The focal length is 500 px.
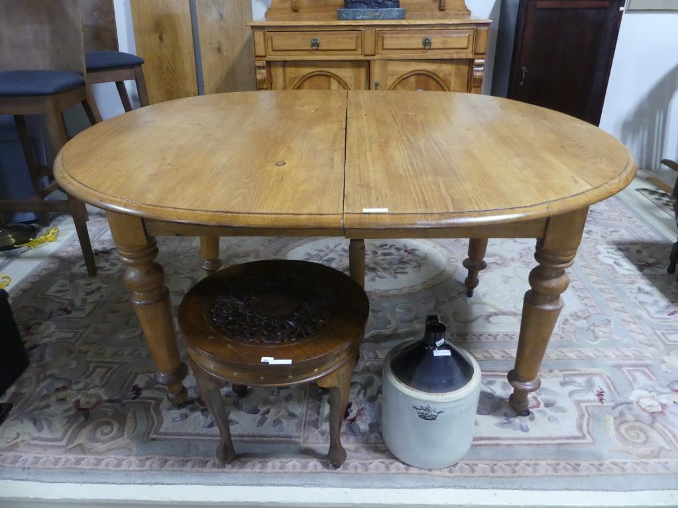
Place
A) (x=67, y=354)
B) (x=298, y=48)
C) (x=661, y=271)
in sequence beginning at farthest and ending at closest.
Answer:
(x=298, y=48) → (x=661, y=271) → (x=67, y=354)

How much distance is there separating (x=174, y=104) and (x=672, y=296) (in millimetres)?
1933

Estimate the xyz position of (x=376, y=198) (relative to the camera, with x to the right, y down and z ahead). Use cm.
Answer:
(7, -10, 94)

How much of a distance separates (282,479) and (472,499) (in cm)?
44

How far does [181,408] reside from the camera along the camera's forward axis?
4.59 ft

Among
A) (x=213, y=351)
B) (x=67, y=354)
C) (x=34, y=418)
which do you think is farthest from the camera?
(x=67, y=354)

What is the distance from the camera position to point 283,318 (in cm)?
113

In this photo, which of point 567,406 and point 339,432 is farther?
point 567,406

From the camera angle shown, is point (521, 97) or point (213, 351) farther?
point (521, 97)

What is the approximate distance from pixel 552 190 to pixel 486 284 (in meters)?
1.07

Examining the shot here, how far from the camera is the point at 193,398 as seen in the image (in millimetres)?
1434

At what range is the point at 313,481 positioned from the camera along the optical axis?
1.19 m

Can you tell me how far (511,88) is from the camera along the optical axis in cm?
272

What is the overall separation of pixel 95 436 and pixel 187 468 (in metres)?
0.29

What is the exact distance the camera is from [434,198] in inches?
36.8

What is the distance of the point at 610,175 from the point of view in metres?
1.03

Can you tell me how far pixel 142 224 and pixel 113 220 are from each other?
2.7 inches

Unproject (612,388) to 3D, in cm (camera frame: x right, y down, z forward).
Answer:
(79, 39, 146)

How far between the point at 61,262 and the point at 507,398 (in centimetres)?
189

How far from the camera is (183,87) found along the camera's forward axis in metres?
3.07

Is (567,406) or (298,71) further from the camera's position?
(298,71)

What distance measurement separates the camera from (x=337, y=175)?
105cm

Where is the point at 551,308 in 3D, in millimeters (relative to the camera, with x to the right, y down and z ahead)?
(491, 126, 1163)
